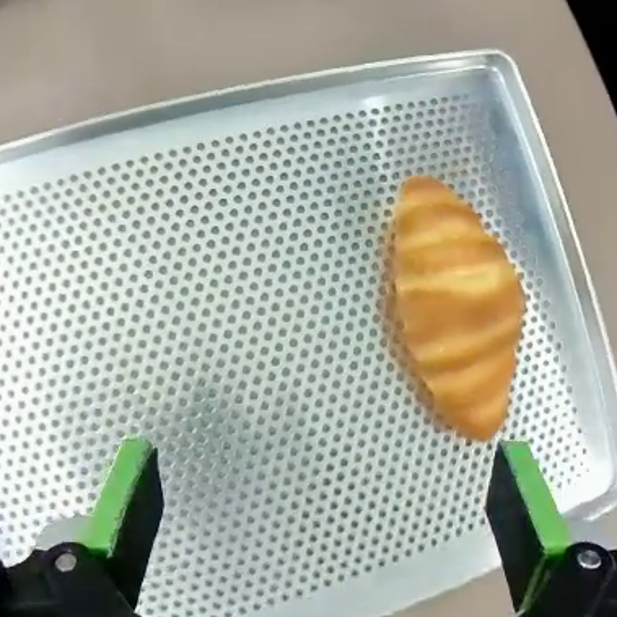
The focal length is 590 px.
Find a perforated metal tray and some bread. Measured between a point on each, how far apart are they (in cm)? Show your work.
Perforated metal tray: pixel (161, 269), depth ≈ 30.7 cm
Bread: pixel (458, 288), depth ≈ 28.7 cm
Difference across the image ≈ 15.3 cm
Depth difference = 30.7 - 28.7 = 2.0 cm
Straight-line distance = √(difference across the image² + depth difference²) = √(15.3² + 2.0²) = 15.4 cm
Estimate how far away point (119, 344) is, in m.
0.297
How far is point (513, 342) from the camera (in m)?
0.298
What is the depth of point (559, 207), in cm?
35.4
